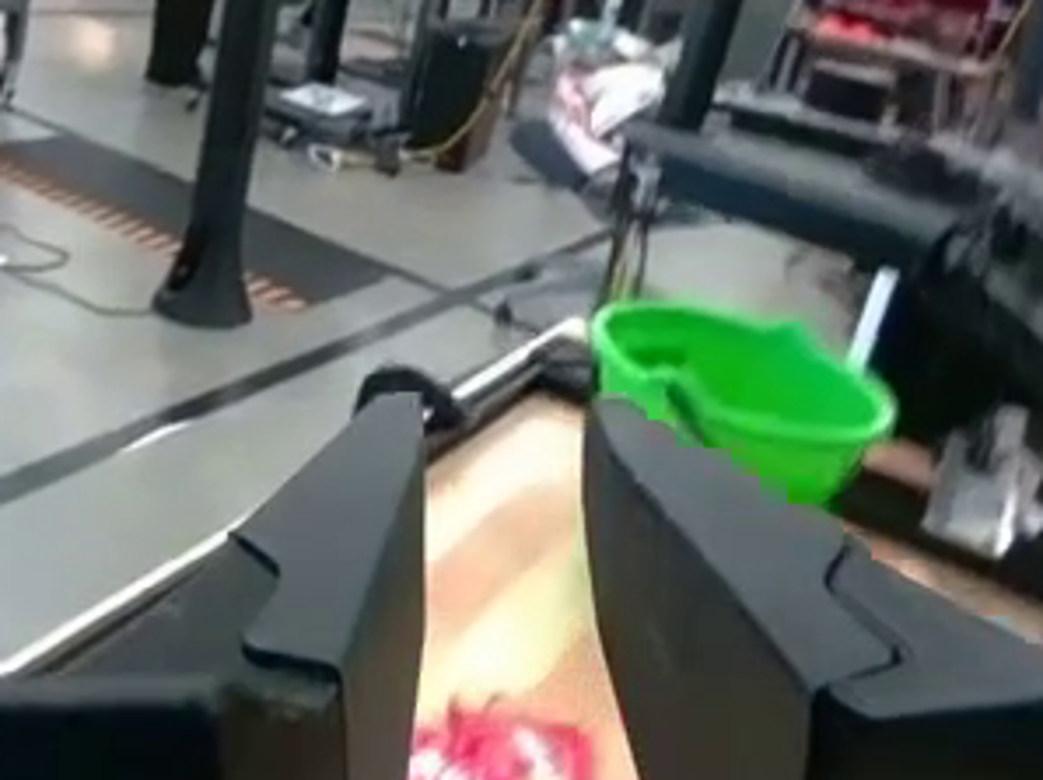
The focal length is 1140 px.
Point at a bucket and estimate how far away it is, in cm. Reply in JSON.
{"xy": [789, 379], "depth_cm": 67.9}
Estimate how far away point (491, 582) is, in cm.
60.9
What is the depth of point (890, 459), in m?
0.850
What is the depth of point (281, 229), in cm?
373.4
